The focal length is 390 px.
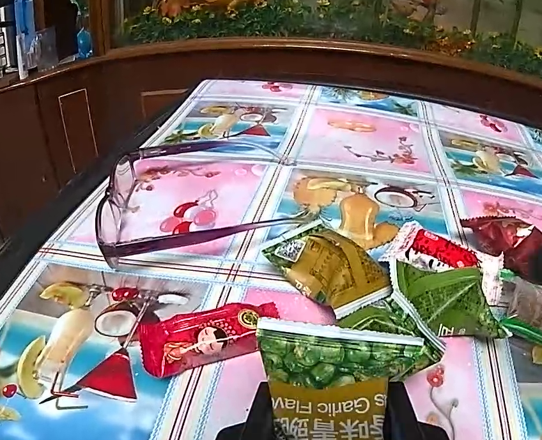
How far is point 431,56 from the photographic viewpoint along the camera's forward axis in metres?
1.07

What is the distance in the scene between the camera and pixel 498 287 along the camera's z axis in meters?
0.20

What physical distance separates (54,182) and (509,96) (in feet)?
5.17

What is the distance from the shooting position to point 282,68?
1151 mm

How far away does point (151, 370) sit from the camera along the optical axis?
161mm

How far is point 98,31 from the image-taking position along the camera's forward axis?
113.3 cm

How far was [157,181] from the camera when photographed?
1.077 ft

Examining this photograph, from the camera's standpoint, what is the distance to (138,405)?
0.16 meters

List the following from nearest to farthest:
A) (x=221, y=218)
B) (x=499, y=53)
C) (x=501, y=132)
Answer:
(x=221, y=218) < (x=501, y=132) < (x=499, y=53)

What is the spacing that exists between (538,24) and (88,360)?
4.936 ft

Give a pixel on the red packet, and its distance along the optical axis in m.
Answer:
(199,336), 0.169 m

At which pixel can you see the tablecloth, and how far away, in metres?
(378, 142), 0.395 metres

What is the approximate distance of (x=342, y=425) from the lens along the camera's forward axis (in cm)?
9.4

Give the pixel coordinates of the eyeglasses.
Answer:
[109, 221]

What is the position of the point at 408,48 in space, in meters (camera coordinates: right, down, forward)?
(0.405, -0.560, 1.108)

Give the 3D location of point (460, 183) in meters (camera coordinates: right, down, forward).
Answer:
(0.167, -0.038, 0.323)

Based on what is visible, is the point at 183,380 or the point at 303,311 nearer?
the point at 183,380

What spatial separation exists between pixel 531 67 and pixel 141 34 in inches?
51.09

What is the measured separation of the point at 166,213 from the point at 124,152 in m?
0.14

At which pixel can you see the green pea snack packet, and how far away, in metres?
[333,372], 0.108 metres

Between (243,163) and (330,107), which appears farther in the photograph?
(330,107)
